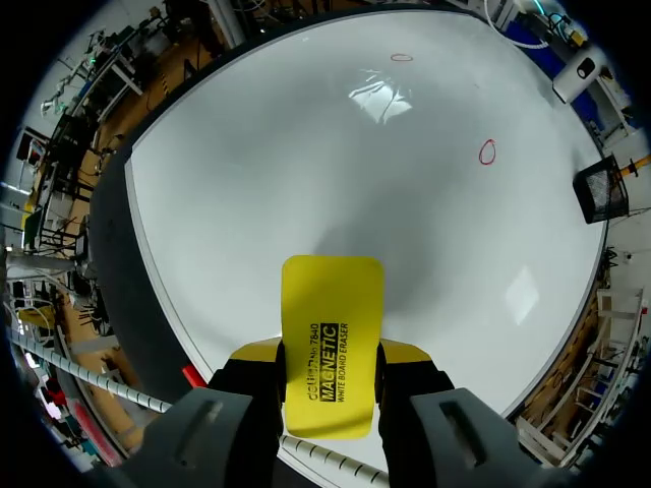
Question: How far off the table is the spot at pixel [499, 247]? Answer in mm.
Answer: 0 mm.

